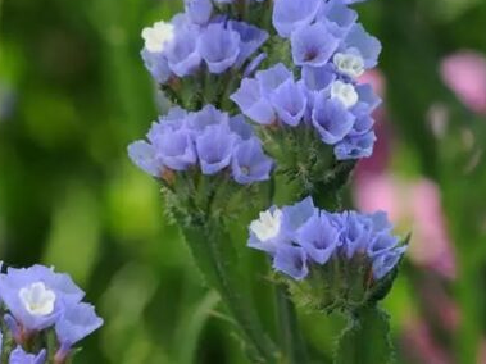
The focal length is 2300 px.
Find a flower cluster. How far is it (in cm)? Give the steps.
Pixel: (328, 248)
Endpoints: (249, 227), (396, 265)
Apparent span = √((396 - 249)² + (265 - 227)²) = 152 px
Real span ≈ 2.7 cm
Distance = focal length × real span / apparent span = 2300 × 2.7 / 152 = 40.9 cm
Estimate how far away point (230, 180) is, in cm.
41.9
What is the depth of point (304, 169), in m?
0.412
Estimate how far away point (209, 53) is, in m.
0.420
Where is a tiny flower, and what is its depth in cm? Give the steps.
Pixel: (37, 295)
Endpoints: (0, 291), (80, 299)
Apparent span = √((80 - 0)² + (299 - 291)²) = 80 px
Real span ≈ 1.4 cm
Distance = focal length × real span / apparent span = 2300 × 1.4 / 80 = 40.2 cm
